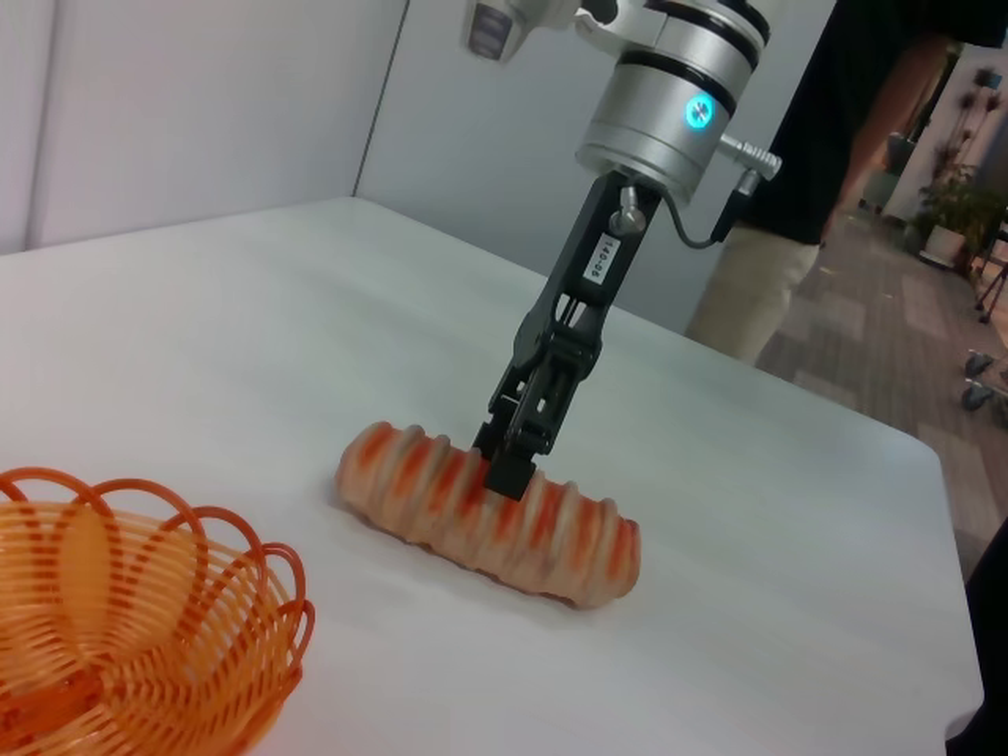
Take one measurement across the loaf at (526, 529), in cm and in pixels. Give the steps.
Physical size ≈ 13.8 cm
Edges: (340, 461), (639, 570)
Size in pixels = √((639 - 340)² + (570 - 461)²) = 318 px
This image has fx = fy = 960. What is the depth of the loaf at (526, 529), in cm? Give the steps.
Depth = focal length · physical size / size in pixels = 960 · 13.8 / 318 = 41.7 cm
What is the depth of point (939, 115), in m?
5.298
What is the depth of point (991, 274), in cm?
502.0
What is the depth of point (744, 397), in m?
0.738
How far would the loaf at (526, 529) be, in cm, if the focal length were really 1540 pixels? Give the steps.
Depth = focal length · physical size / size in pixels = 1540 · 13.8 / 318 = 66.8 cm
